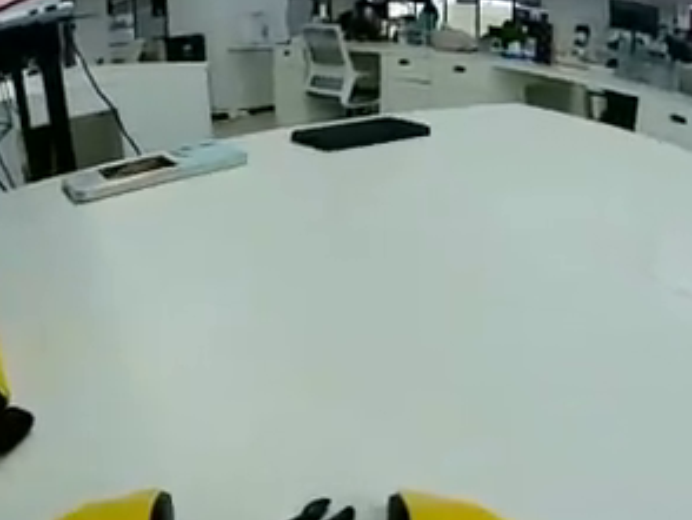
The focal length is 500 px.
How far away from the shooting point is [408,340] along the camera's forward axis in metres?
0.199

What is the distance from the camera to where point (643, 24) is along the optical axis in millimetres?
4162

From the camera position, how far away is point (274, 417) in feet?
0.512

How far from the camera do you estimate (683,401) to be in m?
0.159

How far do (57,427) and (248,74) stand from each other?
4.742m

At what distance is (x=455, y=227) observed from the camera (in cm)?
31.0

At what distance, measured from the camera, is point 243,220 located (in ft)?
1.033

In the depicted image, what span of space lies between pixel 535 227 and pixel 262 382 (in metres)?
0.221

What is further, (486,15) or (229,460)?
(486,15)

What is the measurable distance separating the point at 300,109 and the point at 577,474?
152.89 inches

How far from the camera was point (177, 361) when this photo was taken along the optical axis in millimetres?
181

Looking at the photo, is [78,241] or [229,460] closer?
[229,460]

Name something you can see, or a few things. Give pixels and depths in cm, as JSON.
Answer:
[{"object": "white table", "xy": [521, 288], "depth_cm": 23.9}, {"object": "flat tablet-like slab", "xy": [154, 170], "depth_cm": 39.5}]

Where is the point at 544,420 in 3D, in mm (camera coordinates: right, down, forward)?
(70, 54, 155)

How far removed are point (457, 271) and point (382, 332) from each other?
0.072 m

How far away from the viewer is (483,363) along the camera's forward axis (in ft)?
0.607

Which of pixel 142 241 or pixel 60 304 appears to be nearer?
pixel 60 304

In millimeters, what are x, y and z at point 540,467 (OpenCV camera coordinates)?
(62, 63, 136)
